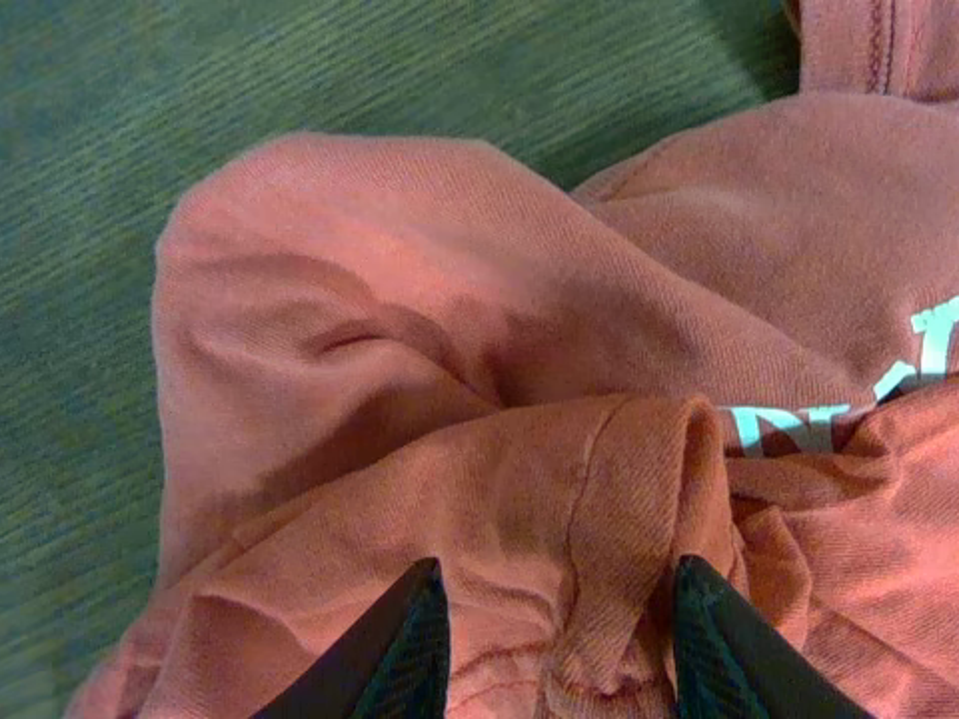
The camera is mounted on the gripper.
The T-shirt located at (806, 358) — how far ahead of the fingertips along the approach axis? 29 millimetres
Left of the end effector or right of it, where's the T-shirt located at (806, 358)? right
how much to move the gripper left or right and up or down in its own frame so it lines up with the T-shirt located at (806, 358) right 42 millimetres / up 24 millimetres
